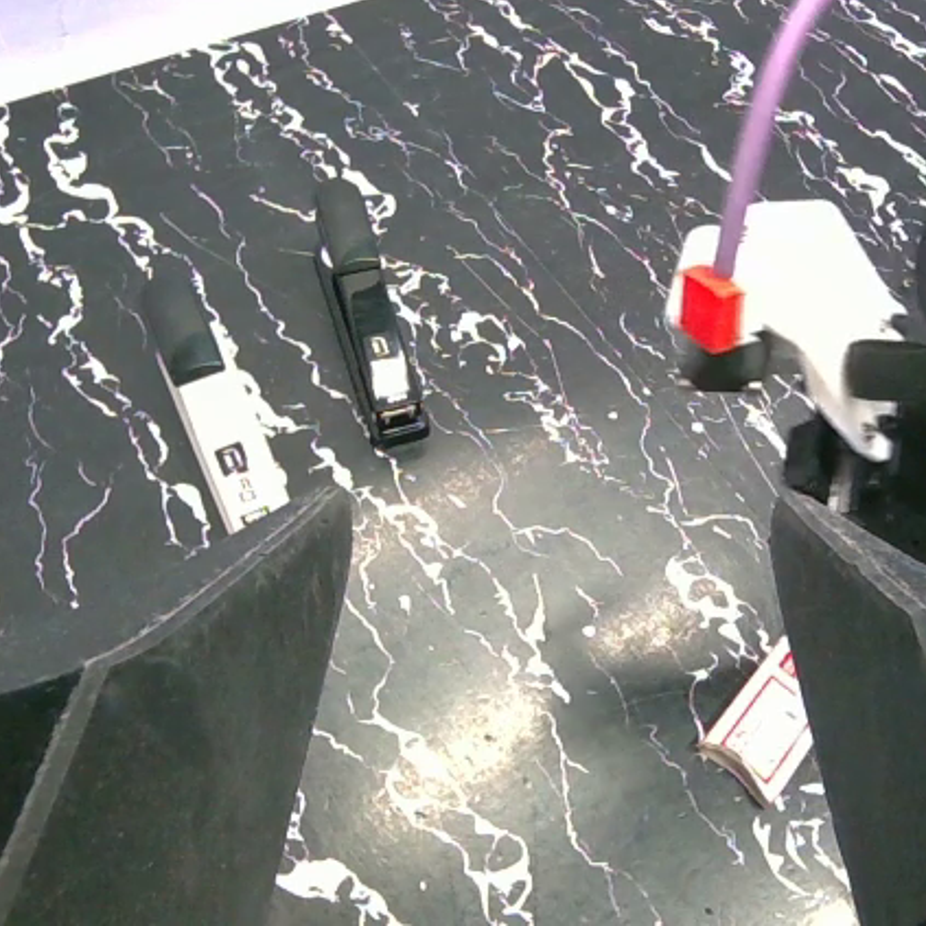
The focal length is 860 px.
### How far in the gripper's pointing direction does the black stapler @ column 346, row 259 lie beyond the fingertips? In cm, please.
Roughly 27.3 cm.

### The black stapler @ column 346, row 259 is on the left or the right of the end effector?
Left.

